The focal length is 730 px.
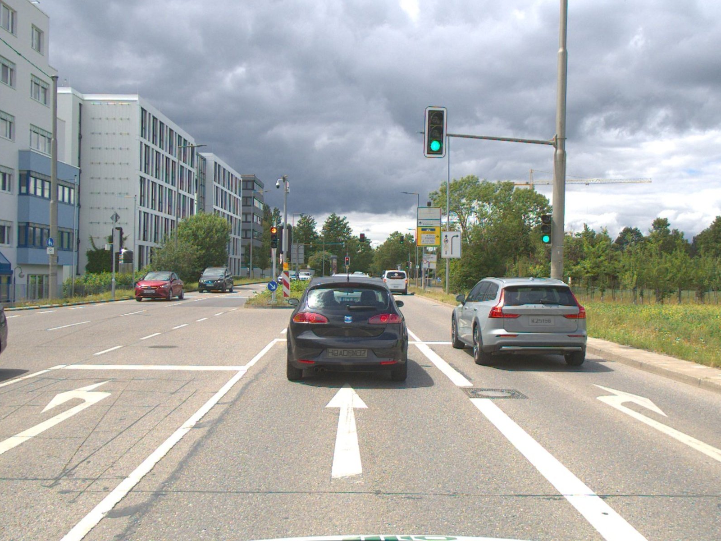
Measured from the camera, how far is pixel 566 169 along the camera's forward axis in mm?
21830

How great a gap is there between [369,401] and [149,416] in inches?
99.4

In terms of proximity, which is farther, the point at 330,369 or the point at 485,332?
the point at 485,332

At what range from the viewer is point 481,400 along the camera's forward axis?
8.86 metres

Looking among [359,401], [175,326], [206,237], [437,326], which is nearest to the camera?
[359,401]

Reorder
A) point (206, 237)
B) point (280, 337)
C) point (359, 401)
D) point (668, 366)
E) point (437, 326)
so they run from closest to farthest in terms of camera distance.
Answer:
1. point (359, 401)
2. point (668, 366)
3. point (280, 337)
4. point (437, 326)
5. point (206, 237)

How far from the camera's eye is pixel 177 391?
9374mm

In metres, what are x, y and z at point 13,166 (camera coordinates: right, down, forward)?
(-25.22, -7.20, 52.91)

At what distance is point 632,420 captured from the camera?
770 centimetres

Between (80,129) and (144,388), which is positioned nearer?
(144,388)

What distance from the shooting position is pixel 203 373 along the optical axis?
11.0 metres

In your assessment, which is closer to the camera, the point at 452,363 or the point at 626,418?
the point at 626,418

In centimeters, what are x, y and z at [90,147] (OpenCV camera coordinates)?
(-2856, -1238, 7700)

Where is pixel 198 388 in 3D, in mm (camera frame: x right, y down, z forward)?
(-2117, 1472, 9530)

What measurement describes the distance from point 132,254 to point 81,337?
56.1 metres

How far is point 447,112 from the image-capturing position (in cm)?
2123

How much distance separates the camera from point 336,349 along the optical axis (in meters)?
9.61

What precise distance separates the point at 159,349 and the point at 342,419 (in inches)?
308

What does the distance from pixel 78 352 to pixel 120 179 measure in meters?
67.1

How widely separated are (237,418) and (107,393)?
7.95 feet

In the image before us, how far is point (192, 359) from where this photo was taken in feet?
42.0

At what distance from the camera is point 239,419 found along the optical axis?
7.63m

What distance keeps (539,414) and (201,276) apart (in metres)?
54.7
